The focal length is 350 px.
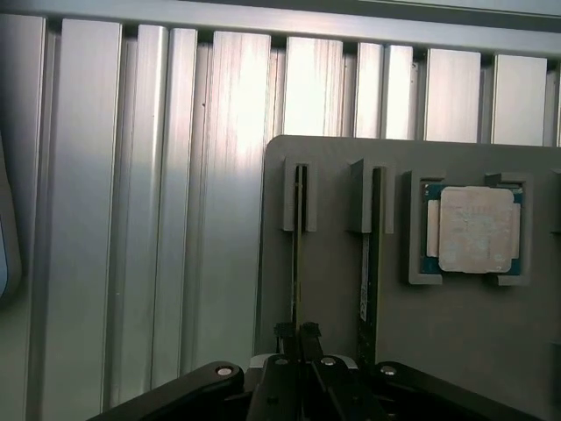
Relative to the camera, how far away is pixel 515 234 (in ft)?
0.571

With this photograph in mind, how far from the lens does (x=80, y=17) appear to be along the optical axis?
0.182 meters

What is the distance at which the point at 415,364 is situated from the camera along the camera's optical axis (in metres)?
0.182

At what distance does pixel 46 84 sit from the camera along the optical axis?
0.596 feet

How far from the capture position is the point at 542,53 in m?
0.198

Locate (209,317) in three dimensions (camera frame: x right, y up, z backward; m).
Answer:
(-0.038, -0.055, -0.185)

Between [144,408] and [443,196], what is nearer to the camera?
[144,408]

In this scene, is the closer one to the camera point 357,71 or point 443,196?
point 443,196

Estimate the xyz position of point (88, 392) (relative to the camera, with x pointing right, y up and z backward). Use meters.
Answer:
(-0.102, -0.094, -0.181)

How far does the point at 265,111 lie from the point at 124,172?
0.273 ft

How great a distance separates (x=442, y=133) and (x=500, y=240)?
65mm

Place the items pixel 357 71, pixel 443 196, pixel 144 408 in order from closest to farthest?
pixel 144 408, pixel 443 196, pixel 357 71

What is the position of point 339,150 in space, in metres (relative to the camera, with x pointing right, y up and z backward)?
(0.032, 0.034, -0.183)

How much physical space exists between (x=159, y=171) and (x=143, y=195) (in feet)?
0.051

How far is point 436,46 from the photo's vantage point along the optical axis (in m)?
0.196

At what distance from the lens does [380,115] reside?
19.2 centimetres

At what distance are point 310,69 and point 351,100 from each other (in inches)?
1.11

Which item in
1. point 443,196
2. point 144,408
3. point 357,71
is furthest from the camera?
point 357,71

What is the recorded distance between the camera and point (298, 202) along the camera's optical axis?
160mm

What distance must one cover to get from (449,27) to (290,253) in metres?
0.157

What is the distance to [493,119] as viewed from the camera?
0.194 meters

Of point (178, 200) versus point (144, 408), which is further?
point (178, 200)

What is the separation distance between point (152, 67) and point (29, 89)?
65 millimetres
